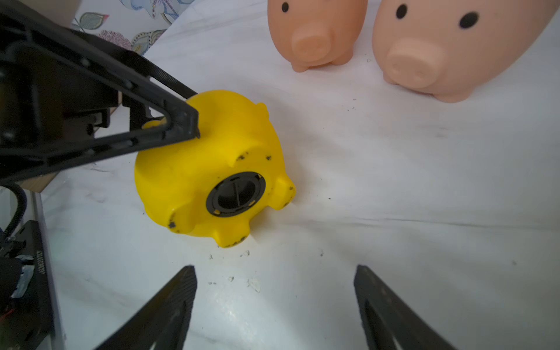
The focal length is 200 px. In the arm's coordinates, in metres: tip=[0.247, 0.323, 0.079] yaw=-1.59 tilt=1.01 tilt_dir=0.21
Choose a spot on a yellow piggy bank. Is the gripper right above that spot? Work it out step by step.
Yellow piggy bank: pixel (208, 180)
Spot straight below the gripper: (304, 281)
Offset right in the picture ~ -0.035 m
Offset up in the picture ~ 0.047 m
Picture right, in the arm's axes = (cos(yaw), sin(yaw)) = (cos(-1.59), sin(-1.59)) = (-0.019, -1.000)
Picture up, in the arm's axes = (-sin(yaw), cos(yaw)) = (1.000, -0.019)
Move = offset right * picture right + offset up * picture up = -0.035 * (-0.019, -1.000) + 0.047 * (1.000, -0.019) = (0.048, 0.034) m
Target = tip + move = (0.247, 0.323) + (0.048, 0.034) = (0.295, 0.357) m
Length of the move = sqrt(0.048**2 + 0.034**2) = 0.059 m
Lined up (within 0.02 m)? 0.059 >= 0.02, so no
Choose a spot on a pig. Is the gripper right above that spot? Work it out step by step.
Pig: pixel (316, 28)
Spot straight below the gripper: (304, 281)
Offset right in the picture ~ 0.038 m
Offset up in the picture ~ 0.181 m
Picture right, in the arm's axes = (cos(yaw), sin(yaw)) = (cos(-1.59), sin(-1.59)) = (-0.019, -1.000)
Picture up, in the arm's axes = (-sin(yaw), cos(yaw)) = (1.000, -0.019)
Move = offset right * picture right + offset up * picture up = 0.038 * (-0.019, -1.000) + 0.181 * (1.000, -0.019) = (0.180, -0.041) m
Target = tip + move = (0.247, 0.323) + (0.180, -0.041) = (0.427, 0.282) m
Length of the move = sqrt(0.180**2 + (-0.041)**2) = 0.185 m
Lined up (within 0.02 m)? 0.185 >= 0.02, so no
